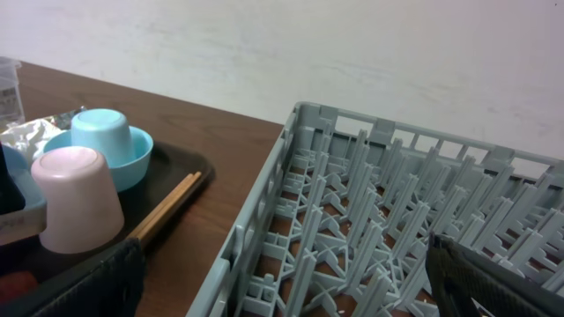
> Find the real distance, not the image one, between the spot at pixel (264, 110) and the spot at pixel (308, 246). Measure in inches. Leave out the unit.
16.3
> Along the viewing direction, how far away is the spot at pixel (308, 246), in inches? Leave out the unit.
10.2
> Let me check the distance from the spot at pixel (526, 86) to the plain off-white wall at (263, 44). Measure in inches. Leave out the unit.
18.7
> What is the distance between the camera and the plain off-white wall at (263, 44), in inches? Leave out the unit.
22.2
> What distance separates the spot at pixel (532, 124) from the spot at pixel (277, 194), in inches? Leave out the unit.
19.8
